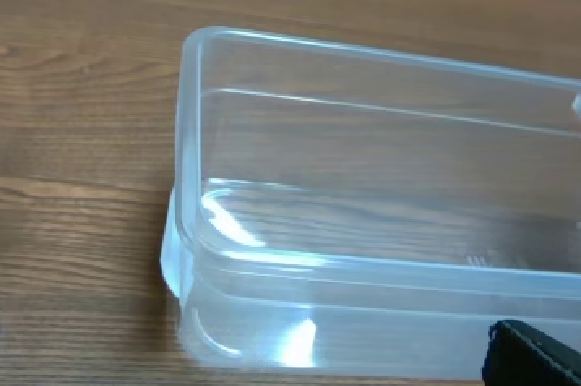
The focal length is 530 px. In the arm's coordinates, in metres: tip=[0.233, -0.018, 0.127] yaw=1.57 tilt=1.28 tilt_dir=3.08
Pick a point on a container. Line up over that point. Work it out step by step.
Container: at (395, 216)
Going straight down, the gripper lands: below the picture
Error right in the picture ≈ 0.130 m
Error up in the picture ≈ 0.164 m
Picture right, in the arm's axes = (cos(yaw), sin(yaw)) = (cos(1.57), sin(1.57)) = (0.001, 1.000)
Picture up, in the arm's axes = (-sin(yaw), cos(yaw)) = (-1.000, 0.001)
Move = error right × picture right + error up × picture up = 0.130 × (0.001, 1.000) + 0.164 × (-1.000, 0.001) = (-0.164, 0.130) m
Goal = tip + move = (0.233, -0.018) + (-0.164, 0.130) = (0.069, 0.112) m
Distance to move = √((-0.164)² + 0.130²) = 0.209 m
Lined up before moving (within 0.02 m)? 0.209 ≥ 0.02, so no
